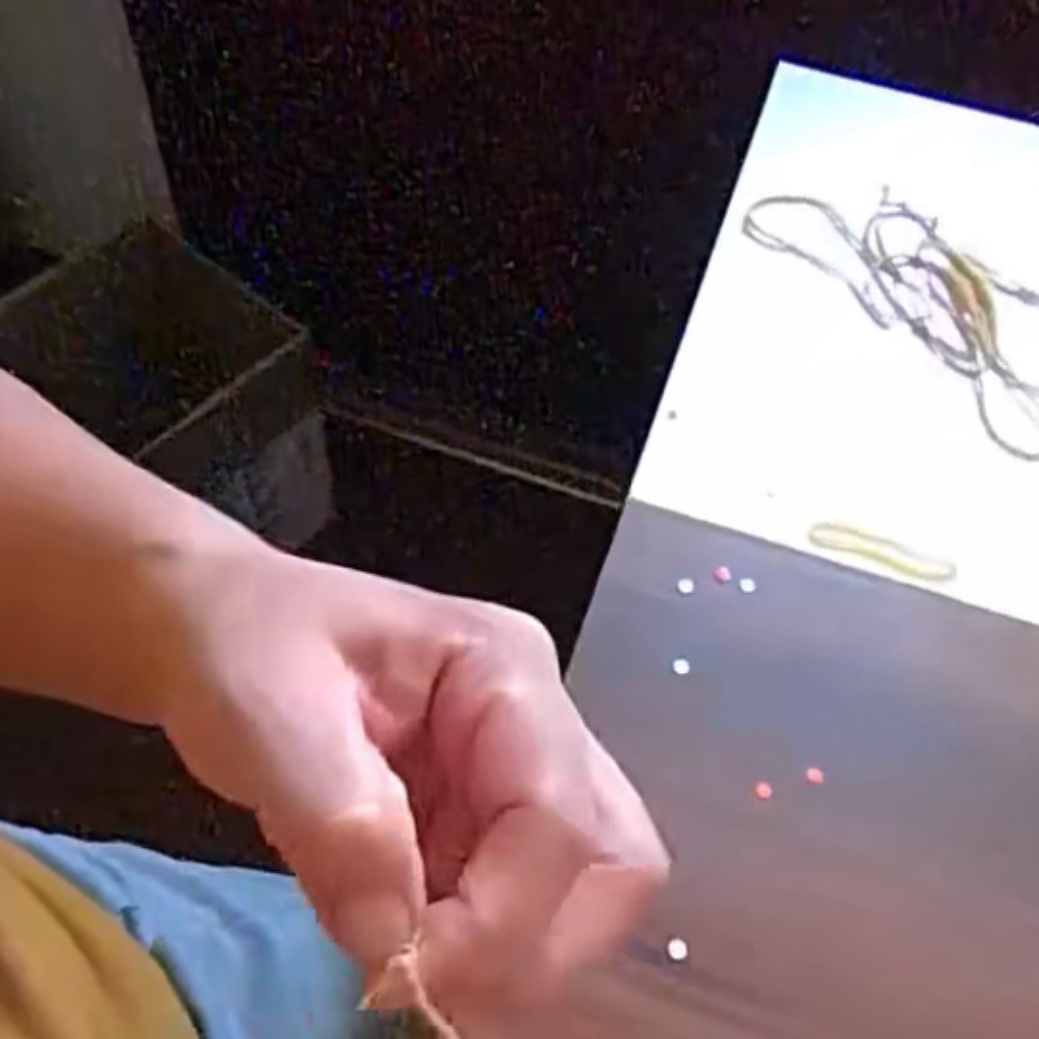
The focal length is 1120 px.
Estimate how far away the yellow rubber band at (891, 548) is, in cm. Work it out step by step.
Edge pixels: (809, 527), (955, 577)
Physical size ≈ 5.7 cm
Apparent size = √((955 − 809)² + (577 − 527)²) = 154 px
Depth = focal length × physical size ÷ apparent size = 1120 × 5.7 ÷ 154 = 41.5 cm
